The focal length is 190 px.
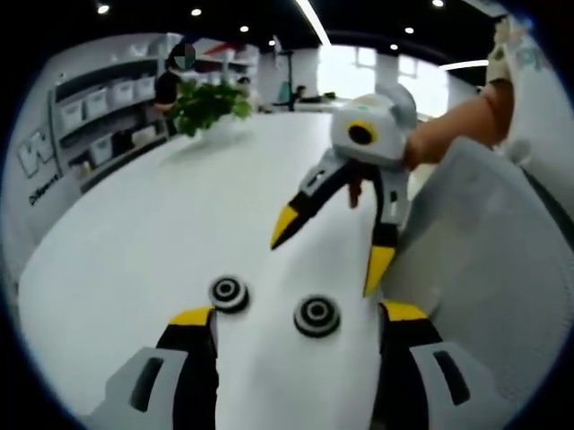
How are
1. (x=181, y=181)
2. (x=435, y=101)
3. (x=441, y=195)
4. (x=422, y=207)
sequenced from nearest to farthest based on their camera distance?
(x=441, y=195), (x=422, y=207), (x=181, y=181), (x=435, y=101)

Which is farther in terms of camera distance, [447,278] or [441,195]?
[441,195]

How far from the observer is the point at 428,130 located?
195 millimetres

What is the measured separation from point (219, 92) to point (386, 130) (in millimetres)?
698

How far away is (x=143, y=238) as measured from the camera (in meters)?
0.27

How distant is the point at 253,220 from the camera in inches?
12.05

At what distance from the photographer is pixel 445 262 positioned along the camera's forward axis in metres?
0.16

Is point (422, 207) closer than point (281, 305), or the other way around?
point (281, 305)

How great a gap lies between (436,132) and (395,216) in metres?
0.16

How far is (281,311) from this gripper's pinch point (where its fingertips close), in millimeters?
80

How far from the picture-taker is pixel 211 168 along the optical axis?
1.645 ft

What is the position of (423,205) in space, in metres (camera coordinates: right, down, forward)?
(0.172, -0.019, 0.210)

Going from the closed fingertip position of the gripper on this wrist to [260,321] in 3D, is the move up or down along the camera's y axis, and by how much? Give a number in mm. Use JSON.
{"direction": "down", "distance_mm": 46}

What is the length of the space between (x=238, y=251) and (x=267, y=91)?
534.5cm

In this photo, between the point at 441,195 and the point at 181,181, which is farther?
the point at 181,181

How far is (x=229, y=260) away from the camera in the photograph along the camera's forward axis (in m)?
0.24

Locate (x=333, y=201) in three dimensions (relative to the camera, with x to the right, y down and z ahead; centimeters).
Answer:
(7.4, -3.5, 34.9)

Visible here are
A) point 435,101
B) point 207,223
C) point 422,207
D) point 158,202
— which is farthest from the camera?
point 435,101

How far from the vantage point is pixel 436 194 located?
0.19 metres

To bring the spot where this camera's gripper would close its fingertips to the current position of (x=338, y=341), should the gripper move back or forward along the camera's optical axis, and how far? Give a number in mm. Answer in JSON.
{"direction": "forward", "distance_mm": 39}

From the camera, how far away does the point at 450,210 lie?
171 millimetres

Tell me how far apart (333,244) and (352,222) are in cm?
6.1

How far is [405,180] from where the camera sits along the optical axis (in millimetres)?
167

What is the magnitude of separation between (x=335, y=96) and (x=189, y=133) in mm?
3847

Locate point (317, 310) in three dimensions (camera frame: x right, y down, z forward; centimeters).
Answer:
(2.2, 8.6, 16.6)

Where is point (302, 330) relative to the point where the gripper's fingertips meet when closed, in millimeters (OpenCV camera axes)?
(5, 45, 42)

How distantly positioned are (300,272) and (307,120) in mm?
1193
